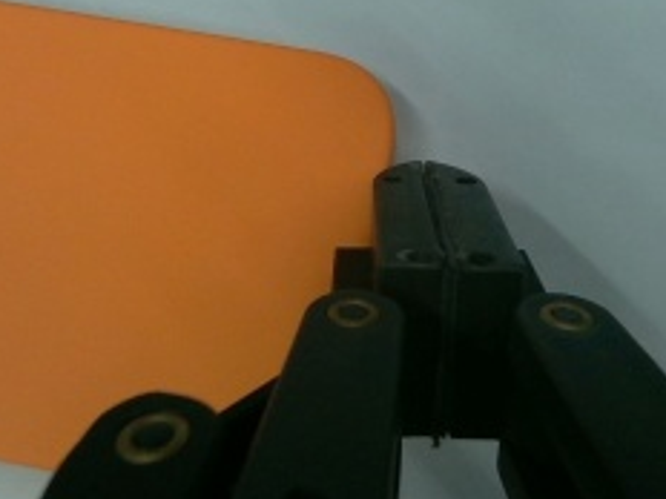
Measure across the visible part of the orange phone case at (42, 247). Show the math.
Actual size ≈ 7.1 cm
Edges: (8, 461), (79, 17)
Size in the image = √((79 − 8)² + (461 − 17)²) = 450 px
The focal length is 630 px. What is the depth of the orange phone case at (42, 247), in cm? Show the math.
Depth = focal length × actual size / size in the image = 630 × 7.1 / 450 = 9.9 cm
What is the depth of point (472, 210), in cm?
8.4
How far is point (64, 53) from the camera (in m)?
0.10
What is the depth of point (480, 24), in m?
0.13
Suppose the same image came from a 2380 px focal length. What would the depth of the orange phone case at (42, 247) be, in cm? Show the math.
Depth = focal length × actual size / size in the image = 2380 × 7.1 / 450 = 37.6 cm
